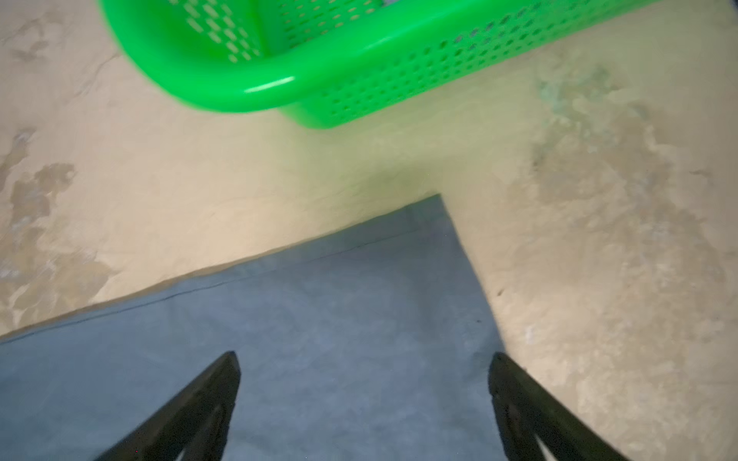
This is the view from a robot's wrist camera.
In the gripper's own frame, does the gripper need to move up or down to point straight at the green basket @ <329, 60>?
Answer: up
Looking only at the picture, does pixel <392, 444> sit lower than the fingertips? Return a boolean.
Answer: true
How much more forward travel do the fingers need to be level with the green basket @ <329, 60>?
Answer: approximately 1.2 inches
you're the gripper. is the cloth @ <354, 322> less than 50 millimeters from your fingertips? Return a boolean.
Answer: false
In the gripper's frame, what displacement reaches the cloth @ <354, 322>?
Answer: 0.2 inches left, 1.4 inches down, 2.4 inches forward
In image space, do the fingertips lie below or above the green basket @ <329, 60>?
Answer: below
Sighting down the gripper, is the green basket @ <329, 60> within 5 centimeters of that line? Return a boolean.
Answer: false
